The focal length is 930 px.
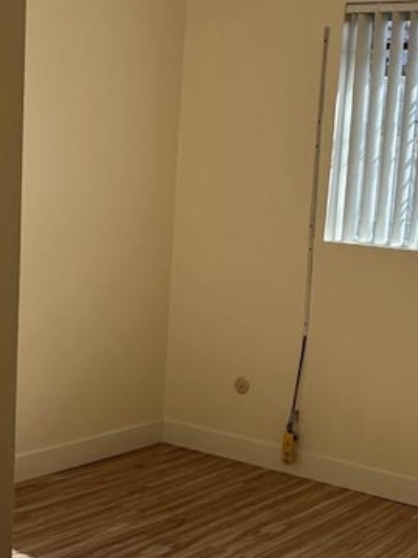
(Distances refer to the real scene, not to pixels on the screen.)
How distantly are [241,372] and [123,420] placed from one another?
2.07 ft

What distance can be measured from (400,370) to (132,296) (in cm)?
137

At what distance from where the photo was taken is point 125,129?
445 centimetres

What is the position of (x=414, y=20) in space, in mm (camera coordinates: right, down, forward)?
(874, -1092, 3988)

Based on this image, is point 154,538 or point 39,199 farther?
point 39,199

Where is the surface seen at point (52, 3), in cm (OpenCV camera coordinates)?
(-63, -112, 403)

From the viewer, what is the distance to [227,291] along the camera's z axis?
4626 mm

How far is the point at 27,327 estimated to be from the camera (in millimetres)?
4071

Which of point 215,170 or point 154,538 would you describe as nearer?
point 154,538

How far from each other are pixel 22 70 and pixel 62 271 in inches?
129

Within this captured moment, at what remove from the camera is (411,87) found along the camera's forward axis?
13.1ft

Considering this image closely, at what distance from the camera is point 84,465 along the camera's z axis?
4386mm

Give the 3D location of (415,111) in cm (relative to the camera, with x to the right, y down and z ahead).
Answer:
(89, -72, 400)

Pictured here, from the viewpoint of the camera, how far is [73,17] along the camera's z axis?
13.5 feet

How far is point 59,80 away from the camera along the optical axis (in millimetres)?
4109

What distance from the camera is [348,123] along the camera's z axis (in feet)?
13.9

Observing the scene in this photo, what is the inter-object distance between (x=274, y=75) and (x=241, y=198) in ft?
1.94

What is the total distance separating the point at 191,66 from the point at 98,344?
1441 millimetres

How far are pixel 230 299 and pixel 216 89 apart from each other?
1015mm

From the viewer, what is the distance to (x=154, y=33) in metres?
4.55

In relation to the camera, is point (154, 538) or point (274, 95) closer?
point (154, 538)
